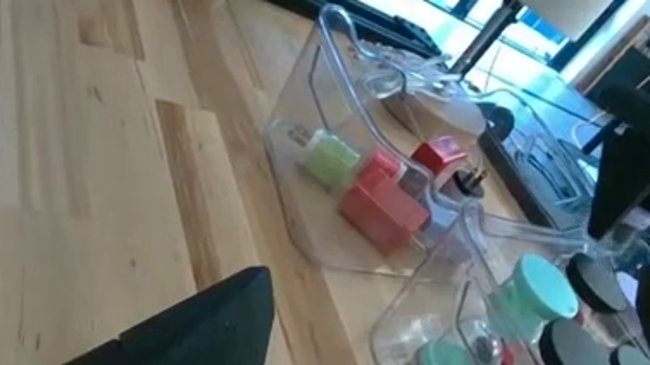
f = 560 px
Input: is the surface at (566, 212) more distant from the lens than the surface at (166, 80)
Answer yes or no.
Output: yes
Input: Give me the range from the camera to the surface at (585, 360). In metres, please. Tell me briefly.
Output: 0.265 m or so.
Input: I need to know which is nearer the camera, the surface at (595, 288) or the surface at (304, 207). Tell me briefly.
Output: Should be the surface at (595, 288).
Input: Taking 0.6 m as the threshold, is the surface at (559, 272) beyond it from the camera? Answer yes or no.
Output: no
